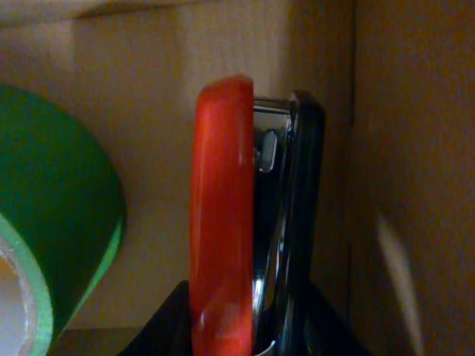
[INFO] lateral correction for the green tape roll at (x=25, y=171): left
